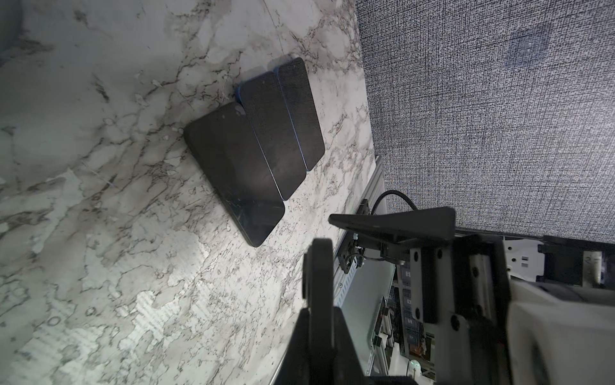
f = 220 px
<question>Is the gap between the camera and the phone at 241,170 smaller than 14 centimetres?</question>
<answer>No.</answer>
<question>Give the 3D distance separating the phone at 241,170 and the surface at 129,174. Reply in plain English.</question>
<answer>Around 9.6 centimetres, point to point.</answer>
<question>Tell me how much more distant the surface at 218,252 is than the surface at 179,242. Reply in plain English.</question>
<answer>3.5 centimetres behind.</answer>
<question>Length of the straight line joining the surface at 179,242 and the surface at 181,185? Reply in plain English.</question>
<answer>Around 4.8 centimetres, point to point.</answer>
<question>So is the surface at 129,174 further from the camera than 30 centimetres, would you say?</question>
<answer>No.</answer>
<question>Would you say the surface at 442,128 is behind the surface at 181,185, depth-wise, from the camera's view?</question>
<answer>Yes.</answer>
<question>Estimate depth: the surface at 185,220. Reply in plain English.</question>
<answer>The camera is 19.5 centimetres from the surface at 185,220.</answer>
